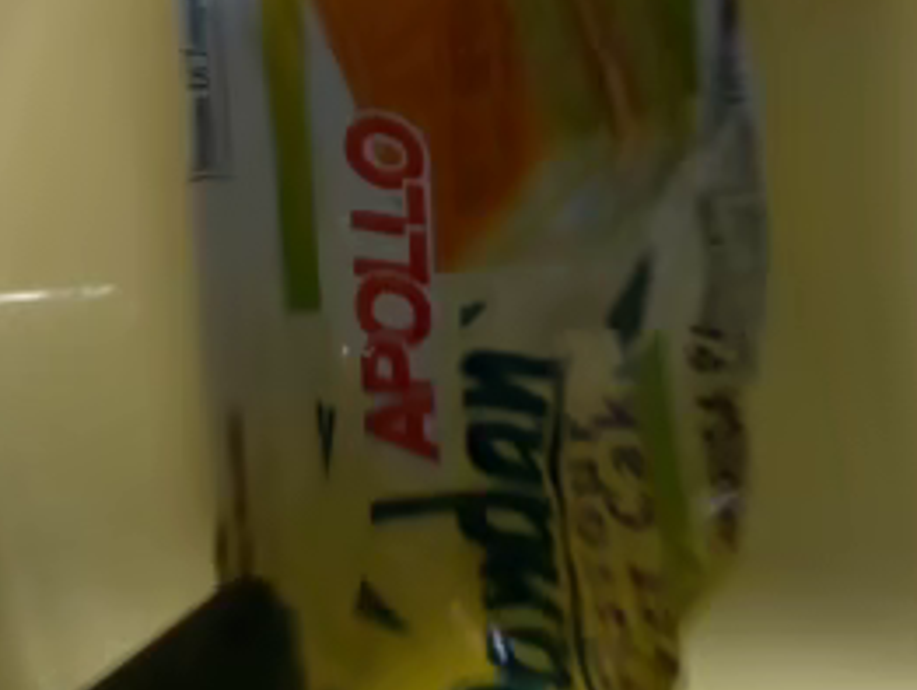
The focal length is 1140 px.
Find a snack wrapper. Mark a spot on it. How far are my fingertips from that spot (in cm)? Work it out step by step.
Where the fingertips would meet: at (596, 636), depth ≈ 9.5 cm
Snack wrapper: at (477, 148), depth ≈ 10.0 cm
Ahead = object depth - fingertip depth = 10.0 - 9.5 = 0.5 cm
Right of the fingertips ≈ -1.0 cm
Down from the fingertips ≈ -4.1 cm
Total distance = sqrt(ahead^2 + right^2 + down^2) = sqrt(0.5^2 + (-1.0)^2 + (-4.1)^2) = 4.2 cm
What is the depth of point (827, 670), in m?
0.11
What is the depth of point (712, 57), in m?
0.10
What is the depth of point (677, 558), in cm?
10.3
